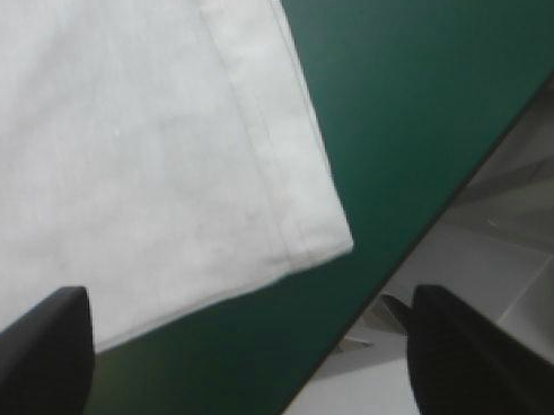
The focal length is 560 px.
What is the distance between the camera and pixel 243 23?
0.174 m

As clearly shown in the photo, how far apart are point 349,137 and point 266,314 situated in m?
0.067

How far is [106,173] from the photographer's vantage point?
17.4 centimetres

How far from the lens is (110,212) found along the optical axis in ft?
0.581

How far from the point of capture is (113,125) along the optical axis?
172mm

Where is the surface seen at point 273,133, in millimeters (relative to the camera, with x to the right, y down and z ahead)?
(-1, -24, 183)

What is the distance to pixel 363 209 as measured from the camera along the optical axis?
19.4cm

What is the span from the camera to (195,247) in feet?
0.609

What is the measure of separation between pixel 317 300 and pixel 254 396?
4.1cm

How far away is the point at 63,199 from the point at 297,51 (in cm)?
8.8

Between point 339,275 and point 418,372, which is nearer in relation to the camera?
point 418,372

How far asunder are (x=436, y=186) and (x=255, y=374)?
0.091m

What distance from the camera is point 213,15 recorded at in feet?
0.565

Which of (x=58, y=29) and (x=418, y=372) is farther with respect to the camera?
(x=58, y=29)

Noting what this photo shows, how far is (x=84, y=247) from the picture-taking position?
178mm

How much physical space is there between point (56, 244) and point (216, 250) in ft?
0.167

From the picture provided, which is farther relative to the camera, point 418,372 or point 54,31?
point 54,31

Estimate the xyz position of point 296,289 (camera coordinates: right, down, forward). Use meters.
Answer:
(0.007, 0.028, 0.194)

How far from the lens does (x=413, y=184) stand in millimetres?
196

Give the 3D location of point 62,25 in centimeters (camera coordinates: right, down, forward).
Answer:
(-6.4, -5.5, 16.3)

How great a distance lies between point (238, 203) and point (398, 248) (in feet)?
0.196
